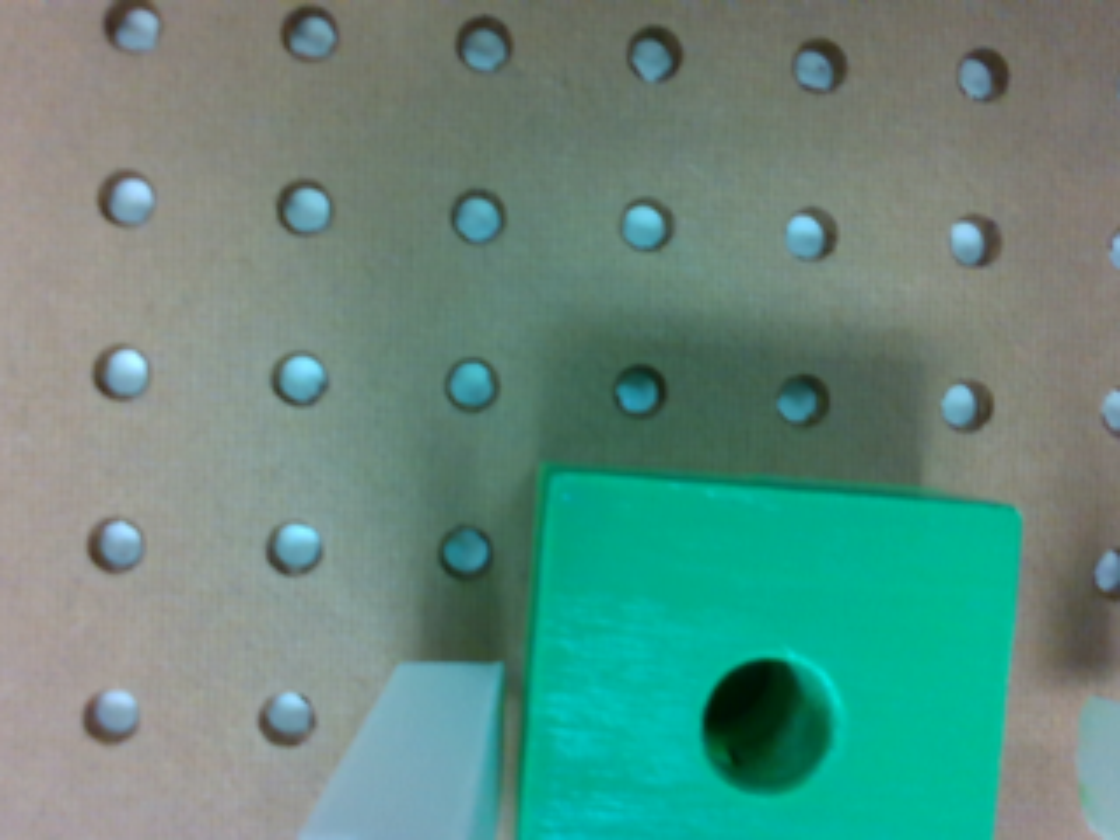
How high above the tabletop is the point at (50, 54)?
0.0 centimeters
